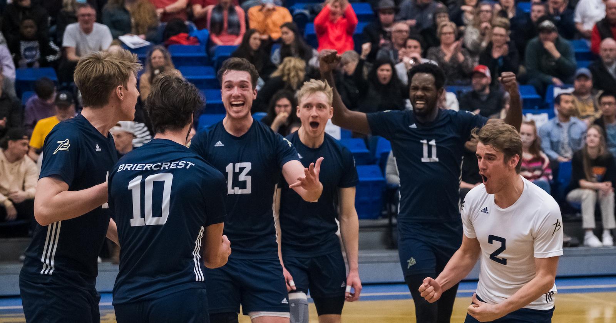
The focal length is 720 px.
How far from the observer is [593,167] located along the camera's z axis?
9.85 m

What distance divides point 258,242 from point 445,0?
11248 millimetres

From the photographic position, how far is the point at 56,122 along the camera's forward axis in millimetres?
9273

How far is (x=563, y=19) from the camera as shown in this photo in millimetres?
14633

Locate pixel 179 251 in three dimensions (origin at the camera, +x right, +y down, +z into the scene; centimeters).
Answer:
(-58, 41, 329)

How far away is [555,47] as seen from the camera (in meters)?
12.8

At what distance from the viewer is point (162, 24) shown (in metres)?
12.6

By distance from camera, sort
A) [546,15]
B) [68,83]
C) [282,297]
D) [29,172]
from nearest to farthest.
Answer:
[282,297]
[29,172]
[68,83]
[546,15]

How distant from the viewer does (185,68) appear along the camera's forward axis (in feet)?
40.1

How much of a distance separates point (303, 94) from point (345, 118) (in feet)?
1.90

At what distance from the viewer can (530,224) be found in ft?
13.6

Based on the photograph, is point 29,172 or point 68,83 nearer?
point 29,172

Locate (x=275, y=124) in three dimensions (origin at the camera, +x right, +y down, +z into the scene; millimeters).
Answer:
(-412, -471, 9188)

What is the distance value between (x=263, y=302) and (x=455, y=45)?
8.10 meters

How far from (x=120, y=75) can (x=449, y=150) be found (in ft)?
9.76

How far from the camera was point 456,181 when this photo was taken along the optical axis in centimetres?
581

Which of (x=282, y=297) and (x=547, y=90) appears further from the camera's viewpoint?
(x=547, y=90)

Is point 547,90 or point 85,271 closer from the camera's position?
point 85,271

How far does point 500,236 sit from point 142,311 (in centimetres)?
214

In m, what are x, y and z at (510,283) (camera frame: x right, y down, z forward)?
(1.20, 0.72, 4.27)

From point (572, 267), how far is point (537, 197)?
19.3 feet

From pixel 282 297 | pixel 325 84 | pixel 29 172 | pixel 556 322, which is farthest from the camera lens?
pixel 29 172

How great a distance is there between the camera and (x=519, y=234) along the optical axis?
13.7ft
